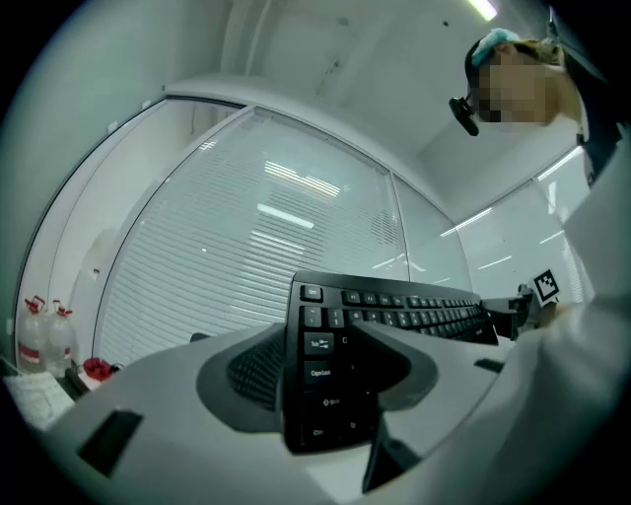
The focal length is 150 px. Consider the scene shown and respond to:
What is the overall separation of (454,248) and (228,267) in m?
1.895

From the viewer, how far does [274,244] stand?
1.680 ft

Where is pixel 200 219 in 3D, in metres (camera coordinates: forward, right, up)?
(0.429, -0.395, 0.109)

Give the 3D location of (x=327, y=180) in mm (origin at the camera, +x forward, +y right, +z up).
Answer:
(782, 65, 398)

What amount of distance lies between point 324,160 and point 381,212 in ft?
1.596

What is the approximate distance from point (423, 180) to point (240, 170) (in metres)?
1.949

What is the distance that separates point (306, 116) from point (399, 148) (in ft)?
4.852

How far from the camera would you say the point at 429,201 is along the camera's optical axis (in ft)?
4.421

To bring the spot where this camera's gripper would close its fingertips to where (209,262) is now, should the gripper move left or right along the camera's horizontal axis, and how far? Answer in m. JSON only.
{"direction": "left", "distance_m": 0.334}

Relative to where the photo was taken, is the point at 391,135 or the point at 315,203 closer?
the point at 315,203

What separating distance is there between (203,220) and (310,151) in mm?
751

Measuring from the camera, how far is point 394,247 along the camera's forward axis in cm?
79.1

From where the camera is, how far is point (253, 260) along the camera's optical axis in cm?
46.0

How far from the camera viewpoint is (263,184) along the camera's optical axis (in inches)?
23.30

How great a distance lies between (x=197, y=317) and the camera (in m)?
0.328

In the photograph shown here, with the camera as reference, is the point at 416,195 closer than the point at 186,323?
No

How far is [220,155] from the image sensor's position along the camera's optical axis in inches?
21.82

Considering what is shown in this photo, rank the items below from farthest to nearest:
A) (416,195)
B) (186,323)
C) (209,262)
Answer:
(416,195)
(209,262)
(186,323)

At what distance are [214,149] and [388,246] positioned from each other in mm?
1029

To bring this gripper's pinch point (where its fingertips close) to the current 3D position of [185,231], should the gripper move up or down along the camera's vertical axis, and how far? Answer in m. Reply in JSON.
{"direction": "up", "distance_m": 0.119}

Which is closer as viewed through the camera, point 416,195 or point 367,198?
point 367,198

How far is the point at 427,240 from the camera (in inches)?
38.75

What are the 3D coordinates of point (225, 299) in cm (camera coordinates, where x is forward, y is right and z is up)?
(38.0, -26.2, -13.9)

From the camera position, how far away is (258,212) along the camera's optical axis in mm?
534

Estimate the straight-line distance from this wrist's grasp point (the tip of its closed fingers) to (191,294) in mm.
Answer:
437

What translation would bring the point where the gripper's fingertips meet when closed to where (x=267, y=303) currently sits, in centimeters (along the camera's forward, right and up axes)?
(31.7, -15.5, -10.5)

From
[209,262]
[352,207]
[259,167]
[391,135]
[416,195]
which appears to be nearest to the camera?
[209,262]
